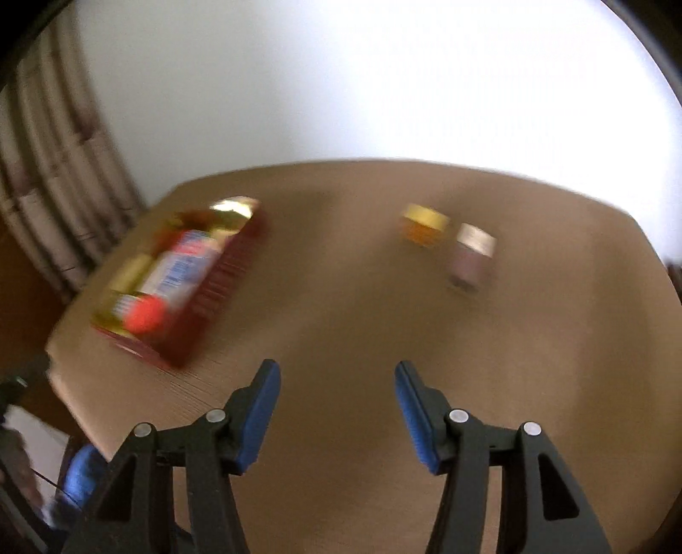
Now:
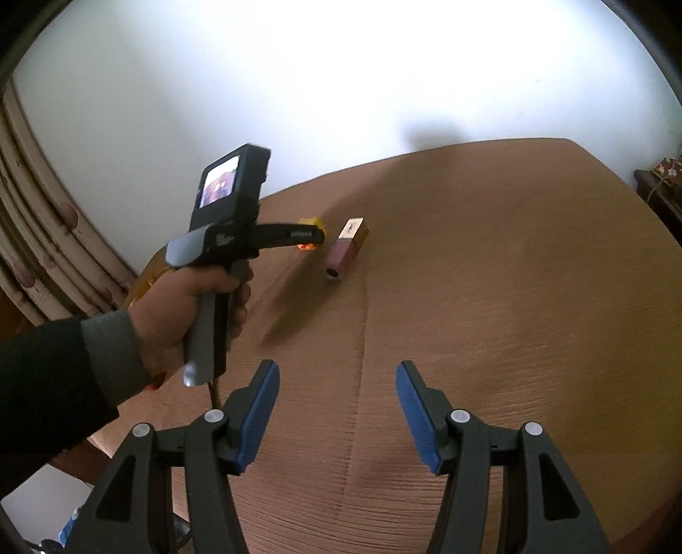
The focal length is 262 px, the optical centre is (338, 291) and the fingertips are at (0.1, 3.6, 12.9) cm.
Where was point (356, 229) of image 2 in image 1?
[489, 247]
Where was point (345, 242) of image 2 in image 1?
[476, 253]
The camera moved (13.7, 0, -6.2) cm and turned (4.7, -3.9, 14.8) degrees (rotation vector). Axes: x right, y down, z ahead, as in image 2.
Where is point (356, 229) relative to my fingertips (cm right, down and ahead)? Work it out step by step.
Same point in image 1: (489, 247)
Lens distortion: too large to triangulate
Estimated depth ~ 30.5 cm
Right of the camera = (x - centre x) * depth / focal length = (356 - 338) * 30.5 / 262 = 2.1 cm
Down from the camera = (y - centre y) * depth / focal length = (229 - 291) * 30.5 / 262 = -7.2 cm
From the fingertips = (right, down, depth) - fingertips = (2.1, -7.2, 30.5) - (0.1, 3.6, 12.9) = (2.0, -10.8, 17.6) cm
If I closed now, would that point be between the fingertips? no
